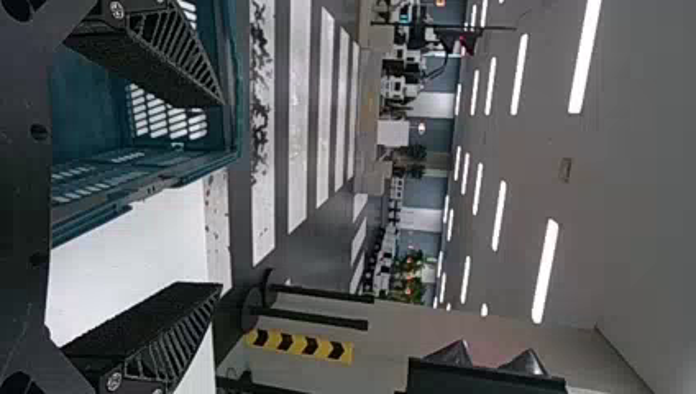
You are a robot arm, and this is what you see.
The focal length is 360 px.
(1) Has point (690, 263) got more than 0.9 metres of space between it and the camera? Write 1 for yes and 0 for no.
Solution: 1
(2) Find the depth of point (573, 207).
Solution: The camera is 3.49 metres from point (573, 207).
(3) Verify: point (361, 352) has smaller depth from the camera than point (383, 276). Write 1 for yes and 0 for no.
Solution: 1
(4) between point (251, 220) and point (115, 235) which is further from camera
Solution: Point (251, 220).
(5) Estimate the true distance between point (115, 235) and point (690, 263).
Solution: Around 2.77 metres.
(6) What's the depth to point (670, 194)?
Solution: About 2.21 metres.
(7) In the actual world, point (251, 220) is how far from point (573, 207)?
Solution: ~3.06 metres
